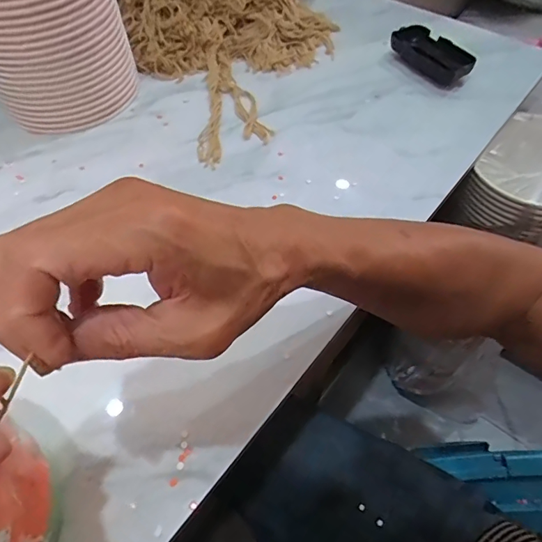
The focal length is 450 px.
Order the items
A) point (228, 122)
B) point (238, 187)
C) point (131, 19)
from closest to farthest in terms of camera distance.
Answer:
point (238, 187) < point (228, 122) < point (131, 19)

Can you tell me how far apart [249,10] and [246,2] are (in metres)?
0.018

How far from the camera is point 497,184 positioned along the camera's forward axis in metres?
0.493

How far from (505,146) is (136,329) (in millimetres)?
506

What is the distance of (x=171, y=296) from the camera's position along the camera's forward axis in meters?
0.189

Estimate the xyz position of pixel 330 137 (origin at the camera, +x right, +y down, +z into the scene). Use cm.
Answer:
(6.7, -15.0, 50.4)

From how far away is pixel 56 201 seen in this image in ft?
1.525

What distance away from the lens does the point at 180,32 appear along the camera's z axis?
1.872 ft

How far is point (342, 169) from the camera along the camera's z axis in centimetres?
46.8

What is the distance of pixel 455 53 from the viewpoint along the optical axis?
56.5 cm

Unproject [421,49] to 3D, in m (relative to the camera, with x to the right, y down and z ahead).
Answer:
(0.194, -0.285, 0.577)

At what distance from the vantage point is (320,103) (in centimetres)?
54.2

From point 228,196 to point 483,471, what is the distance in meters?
0.488

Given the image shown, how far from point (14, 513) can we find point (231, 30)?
0.574 metres

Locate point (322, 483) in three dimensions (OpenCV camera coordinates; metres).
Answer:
(0.055, 0.224, 0.473)

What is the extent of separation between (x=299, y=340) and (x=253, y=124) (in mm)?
270

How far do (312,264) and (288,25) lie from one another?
495 mm

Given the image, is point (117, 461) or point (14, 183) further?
point (14, 183)

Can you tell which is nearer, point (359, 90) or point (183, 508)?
point (183, 508)

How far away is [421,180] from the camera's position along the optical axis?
1.492 feet

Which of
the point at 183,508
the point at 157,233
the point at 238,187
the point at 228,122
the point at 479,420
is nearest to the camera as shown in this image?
the point at 157,233

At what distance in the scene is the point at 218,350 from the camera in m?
0.192

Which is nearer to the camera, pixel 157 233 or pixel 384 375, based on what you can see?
pixel 157 233
